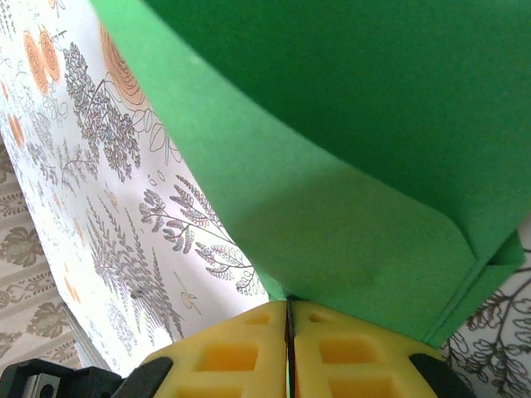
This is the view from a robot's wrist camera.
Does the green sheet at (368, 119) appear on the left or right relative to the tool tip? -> right
